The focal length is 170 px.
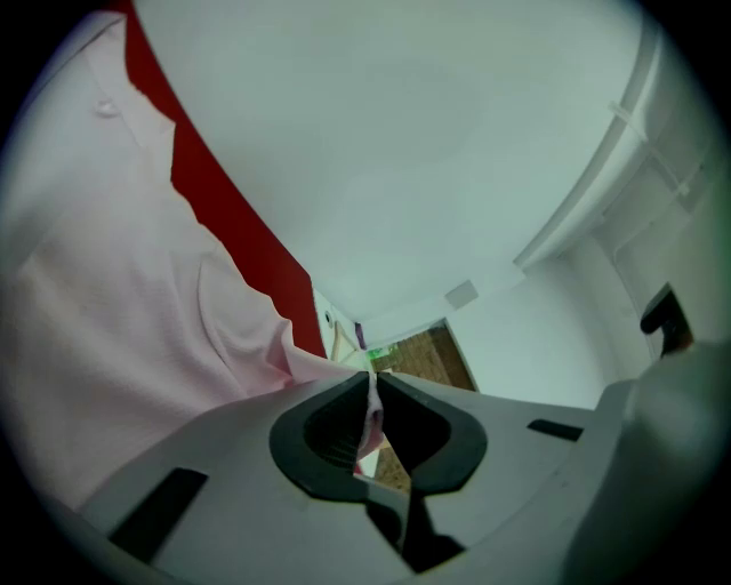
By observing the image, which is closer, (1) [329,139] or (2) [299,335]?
(1) [329,139]

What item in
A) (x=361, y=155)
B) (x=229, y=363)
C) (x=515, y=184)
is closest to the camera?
(x=229, y=363)

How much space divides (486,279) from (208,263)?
1.459 metres

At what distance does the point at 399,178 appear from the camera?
1.118ft

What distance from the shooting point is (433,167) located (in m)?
0.332

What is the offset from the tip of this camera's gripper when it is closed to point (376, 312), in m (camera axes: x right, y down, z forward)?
(0.042, 0.093, 0.990)

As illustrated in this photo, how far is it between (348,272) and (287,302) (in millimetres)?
300

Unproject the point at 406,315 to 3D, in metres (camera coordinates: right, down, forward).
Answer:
(0.270, 0.190, 1.223)

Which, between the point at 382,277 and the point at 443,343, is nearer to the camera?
the point at 382,277

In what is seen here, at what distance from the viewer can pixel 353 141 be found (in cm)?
24.7

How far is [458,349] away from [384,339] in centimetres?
57.6

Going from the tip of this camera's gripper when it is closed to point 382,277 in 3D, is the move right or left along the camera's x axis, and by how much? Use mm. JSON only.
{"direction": "right", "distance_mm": 48}

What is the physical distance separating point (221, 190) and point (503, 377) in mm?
1674

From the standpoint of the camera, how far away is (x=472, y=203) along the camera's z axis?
473 millimetres

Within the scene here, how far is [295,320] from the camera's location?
34.8 cm

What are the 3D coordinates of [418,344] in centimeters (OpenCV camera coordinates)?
(40.7, 44.7, 134.3)

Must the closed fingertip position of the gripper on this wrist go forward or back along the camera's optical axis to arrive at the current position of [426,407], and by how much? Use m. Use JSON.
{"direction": "back", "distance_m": 0.045}

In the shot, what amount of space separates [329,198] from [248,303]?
26.4cm

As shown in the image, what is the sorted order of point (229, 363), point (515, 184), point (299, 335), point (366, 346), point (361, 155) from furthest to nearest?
1. point (366, 346)
2. point (515, 184)
3. point (299, 335)
4. point (361, 155)
5. point (229, 363)

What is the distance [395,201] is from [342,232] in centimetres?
15.7

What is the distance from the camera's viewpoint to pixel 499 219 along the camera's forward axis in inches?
23.63

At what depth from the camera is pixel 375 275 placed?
694mm

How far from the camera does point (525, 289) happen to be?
119.8 cm

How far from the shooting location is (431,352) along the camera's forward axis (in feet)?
4.270

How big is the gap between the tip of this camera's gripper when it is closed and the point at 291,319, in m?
0.280

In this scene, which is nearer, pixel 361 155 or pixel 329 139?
pixel 329 139

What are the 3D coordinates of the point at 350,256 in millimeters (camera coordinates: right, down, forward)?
(-58, -104, 533)
